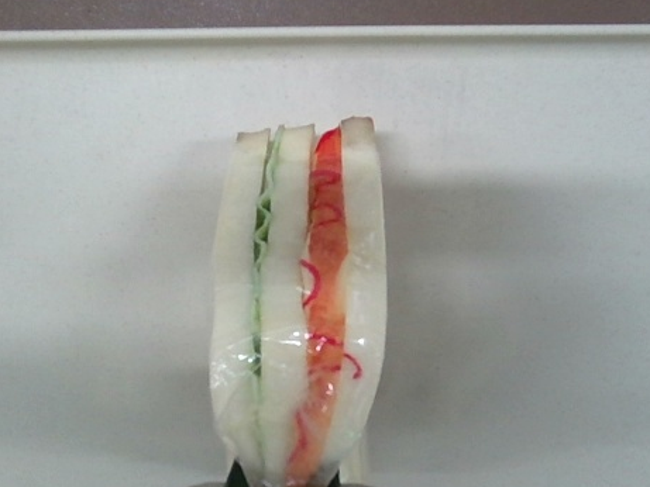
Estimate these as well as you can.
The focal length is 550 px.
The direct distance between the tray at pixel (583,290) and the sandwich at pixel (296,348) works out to 152 millimetres.
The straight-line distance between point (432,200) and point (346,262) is 87 millimetres.
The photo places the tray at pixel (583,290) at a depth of 231 millimetres.
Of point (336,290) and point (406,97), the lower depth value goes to point (336,290).
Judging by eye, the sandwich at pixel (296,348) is 134 millimetres from the camera.
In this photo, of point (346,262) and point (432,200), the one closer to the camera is point (346,262).
